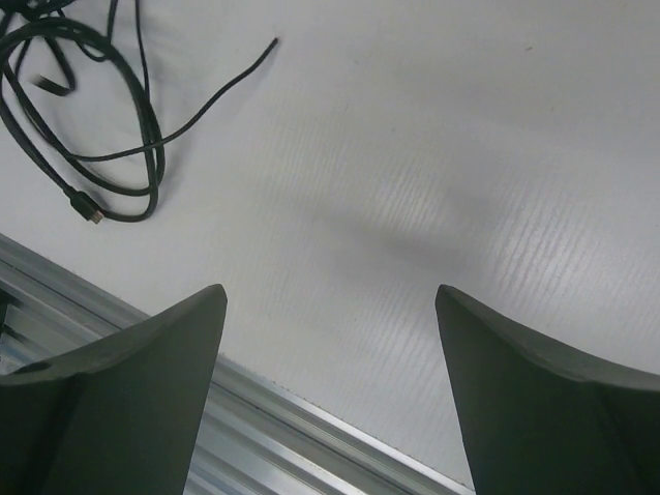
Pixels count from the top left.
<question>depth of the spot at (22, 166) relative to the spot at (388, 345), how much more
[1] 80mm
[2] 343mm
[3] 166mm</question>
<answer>[1] 80mm</answer>
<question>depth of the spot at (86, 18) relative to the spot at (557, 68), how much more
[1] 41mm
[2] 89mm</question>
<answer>[2] 89mm</answer>
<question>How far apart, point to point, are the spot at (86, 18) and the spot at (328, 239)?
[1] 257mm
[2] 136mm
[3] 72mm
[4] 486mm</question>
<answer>[1] 257mm</answer>
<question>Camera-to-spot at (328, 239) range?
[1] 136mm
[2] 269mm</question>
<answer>[2] 269mm</answer>
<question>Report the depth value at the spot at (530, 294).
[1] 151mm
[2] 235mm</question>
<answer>[2] 235mm</answer>
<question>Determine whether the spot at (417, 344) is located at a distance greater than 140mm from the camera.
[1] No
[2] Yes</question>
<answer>[2] Yes</answer>
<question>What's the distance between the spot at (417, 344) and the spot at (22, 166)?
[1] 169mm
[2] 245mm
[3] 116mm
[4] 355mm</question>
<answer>[4] 355mm</answer>
